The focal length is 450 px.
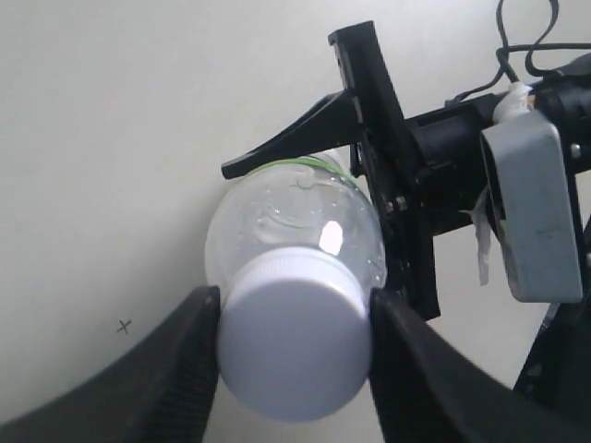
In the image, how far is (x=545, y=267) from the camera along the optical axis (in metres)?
0.176

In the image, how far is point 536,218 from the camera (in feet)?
0.560

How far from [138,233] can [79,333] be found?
2.71 inches

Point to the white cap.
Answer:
(294, 354)

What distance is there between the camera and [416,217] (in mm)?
226

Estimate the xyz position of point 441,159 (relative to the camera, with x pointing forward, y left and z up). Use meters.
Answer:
(0.215, -0.070, 0.020)

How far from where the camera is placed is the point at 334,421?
63 millimetres

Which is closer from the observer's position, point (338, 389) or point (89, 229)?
point (338, 389)

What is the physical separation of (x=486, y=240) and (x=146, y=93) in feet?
0.760

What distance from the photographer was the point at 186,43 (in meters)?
0.325

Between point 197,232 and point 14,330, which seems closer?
point 14,330

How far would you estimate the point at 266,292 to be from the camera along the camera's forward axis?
0.344 ft

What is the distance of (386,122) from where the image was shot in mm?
222

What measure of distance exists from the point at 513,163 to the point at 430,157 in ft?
0.170

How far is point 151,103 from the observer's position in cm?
31.1

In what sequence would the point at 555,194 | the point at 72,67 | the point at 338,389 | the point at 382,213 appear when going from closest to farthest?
the point at 338,389
the point at 555,194
the point at 382,213
the point at 72,67

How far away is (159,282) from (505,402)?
262mm

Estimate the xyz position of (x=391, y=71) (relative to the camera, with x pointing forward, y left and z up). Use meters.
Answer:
(0.401, -0.085, 0.114)
